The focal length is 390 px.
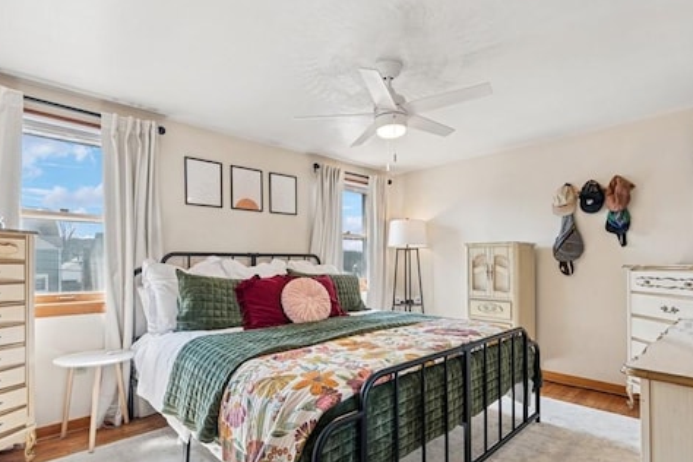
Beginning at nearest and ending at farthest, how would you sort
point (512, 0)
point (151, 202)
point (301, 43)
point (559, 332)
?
point (512, 0)
point (301, 43)
point (151, 202)
point (559, 332)

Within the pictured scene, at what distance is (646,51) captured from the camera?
233 cm

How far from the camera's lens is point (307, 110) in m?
3.20

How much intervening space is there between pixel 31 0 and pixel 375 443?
2509 mm

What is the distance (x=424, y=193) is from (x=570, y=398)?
2.83 meters

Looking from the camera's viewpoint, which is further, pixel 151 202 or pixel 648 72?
pixel 151 202

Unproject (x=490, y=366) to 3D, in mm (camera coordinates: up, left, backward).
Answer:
(-843, -895, -2348)

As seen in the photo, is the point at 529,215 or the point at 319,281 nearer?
the point at 319,281

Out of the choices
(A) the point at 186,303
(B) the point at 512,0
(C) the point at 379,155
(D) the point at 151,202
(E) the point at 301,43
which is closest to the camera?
(B) the point at 512,0

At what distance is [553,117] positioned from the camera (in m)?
3.38

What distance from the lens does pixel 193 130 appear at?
3568 mm

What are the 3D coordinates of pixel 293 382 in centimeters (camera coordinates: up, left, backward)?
(-62, 21, -154)

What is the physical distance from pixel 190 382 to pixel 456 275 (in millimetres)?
3523

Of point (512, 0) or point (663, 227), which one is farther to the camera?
point (663, 227)

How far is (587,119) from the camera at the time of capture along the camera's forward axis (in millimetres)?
3415

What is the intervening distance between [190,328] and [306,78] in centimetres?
182

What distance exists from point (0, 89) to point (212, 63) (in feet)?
4.49

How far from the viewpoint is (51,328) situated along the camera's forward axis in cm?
270

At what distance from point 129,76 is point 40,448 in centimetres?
248

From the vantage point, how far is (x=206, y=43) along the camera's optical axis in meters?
2.27

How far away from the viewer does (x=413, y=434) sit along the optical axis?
68.5 inches

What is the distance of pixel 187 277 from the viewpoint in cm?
274

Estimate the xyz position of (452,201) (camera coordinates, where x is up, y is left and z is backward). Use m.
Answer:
(0.35, -1.31, -4.82)
